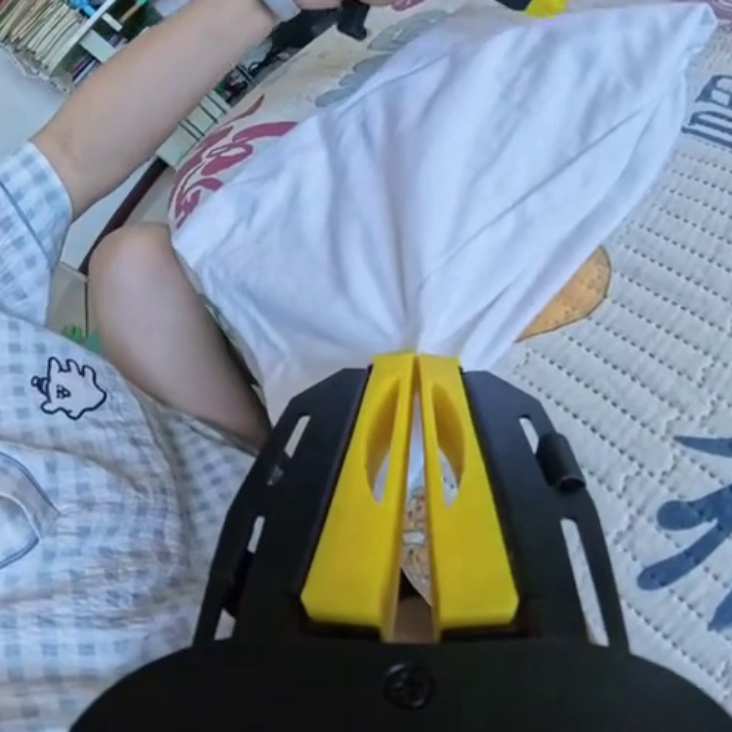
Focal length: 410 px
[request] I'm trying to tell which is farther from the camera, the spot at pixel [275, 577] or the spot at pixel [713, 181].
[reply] Of the spot at pixel [275, 577] and the spot at pixel [713, 181], the one sitting further away is the spot at pixel [713, 181].
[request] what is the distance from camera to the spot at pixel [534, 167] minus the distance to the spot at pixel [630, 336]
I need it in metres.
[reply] The additional distance from the camera to the spot at pixel [534, 167], beyond the spot at pixel [630, 336], is 0.039 meters.
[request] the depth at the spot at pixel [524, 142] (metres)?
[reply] The camera's distance to the spot at pixel [524, 142] comes out to 0.175 meters.
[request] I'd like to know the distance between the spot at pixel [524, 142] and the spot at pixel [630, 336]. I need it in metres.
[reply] In the real scene, the spot at pixel [524, 142] and the spot at pixel [630, 336] are separated by 0.109 meters, point to point.
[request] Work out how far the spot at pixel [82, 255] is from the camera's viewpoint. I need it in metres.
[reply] The distance from the camera to the spot at pixel [82, 255] is 1.928 meters.
